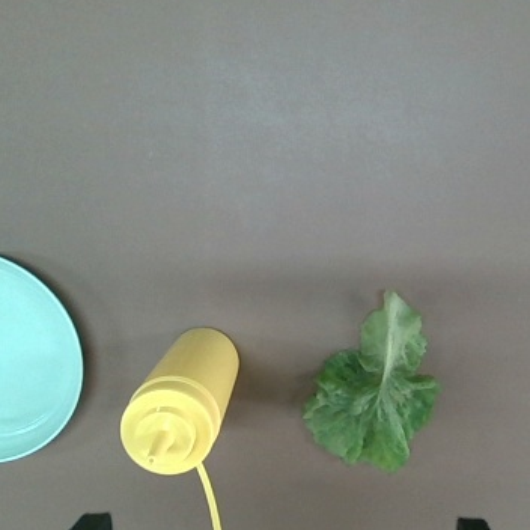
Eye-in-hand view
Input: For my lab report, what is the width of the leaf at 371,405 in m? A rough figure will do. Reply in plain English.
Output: 0.11 m or so.
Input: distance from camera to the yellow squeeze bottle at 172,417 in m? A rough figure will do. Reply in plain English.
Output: The yellow squeeze bottle at 172,417 sits about 0.38 m away.
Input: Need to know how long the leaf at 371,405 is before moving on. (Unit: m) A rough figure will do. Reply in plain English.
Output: I'd say 0.16 m.
